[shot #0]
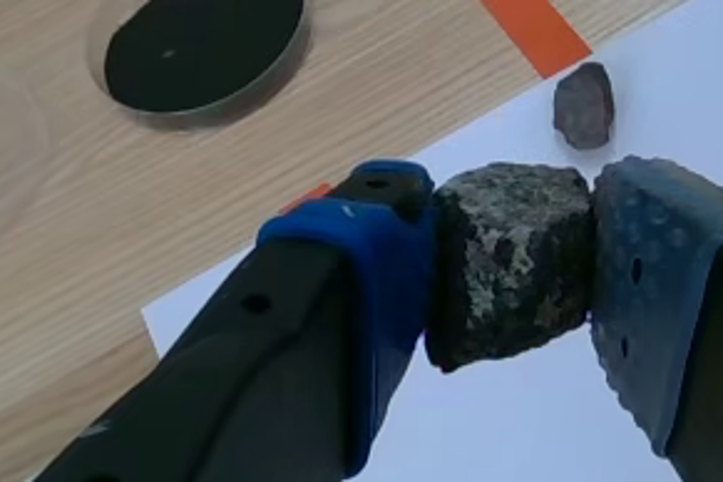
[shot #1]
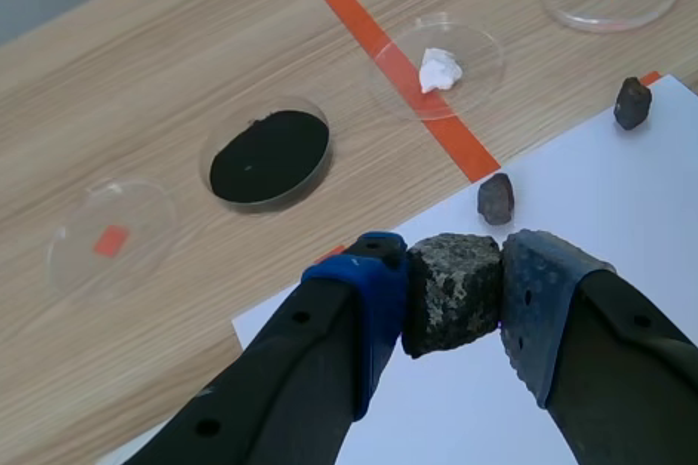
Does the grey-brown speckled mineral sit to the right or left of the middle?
right

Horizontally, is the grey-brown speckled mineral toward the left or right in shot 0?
right

